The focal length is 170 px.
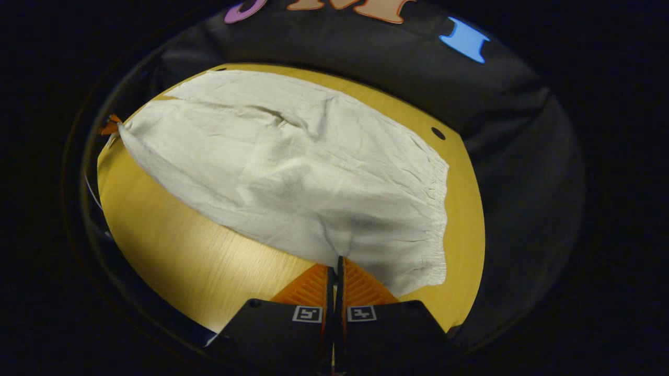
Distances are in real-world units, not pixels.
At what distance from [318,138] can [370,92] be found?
0.290 m

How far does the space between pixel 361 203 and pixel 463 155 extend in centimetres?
42.0

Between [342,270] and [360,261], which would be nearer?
[342,270]

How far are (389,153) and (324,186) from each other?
0.140 metres

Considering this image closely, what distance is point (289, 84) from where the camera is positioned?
28.8 cm

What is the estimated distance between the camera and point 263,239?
143 millimetres

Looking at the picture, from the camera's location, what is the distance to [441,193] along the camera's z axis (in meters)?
0.246

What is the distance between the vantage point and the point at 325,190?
17.2 cm

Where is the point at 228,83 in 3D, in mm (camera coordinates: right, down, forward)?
(-254, -295, 249)

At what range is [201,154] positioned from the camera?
167 millimetres

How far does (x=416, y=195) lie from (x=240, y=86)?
0.425 metres

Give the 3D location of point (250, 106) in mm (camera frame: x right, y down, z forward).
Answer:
(-144, -167, 221)

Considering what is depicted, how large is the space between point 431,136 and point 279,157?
0.366m

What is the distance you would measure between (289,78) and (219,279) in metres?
0.465

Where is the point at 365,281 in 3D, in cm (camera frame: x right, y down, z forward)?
(2.0, 6.8, 9.6)

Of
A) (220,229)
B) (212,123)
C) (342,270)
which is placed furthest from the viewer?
(212,123)

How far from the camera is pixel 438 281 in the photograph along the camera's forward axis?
0.145 m

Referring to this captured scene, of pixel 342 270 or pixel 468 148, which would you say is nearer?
pixel 342 270

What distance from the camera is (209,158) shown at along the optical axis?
0.165 m

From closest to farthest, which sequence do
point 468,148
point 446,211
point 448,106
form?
point 446,211 → point 448,106 → point 468,148

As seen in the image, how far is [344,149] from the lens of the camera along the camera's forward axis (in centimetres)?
22.6

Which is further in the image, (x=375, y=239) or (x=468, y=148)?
(x=468, y=148)

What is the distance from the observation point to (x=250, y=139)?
193 mm
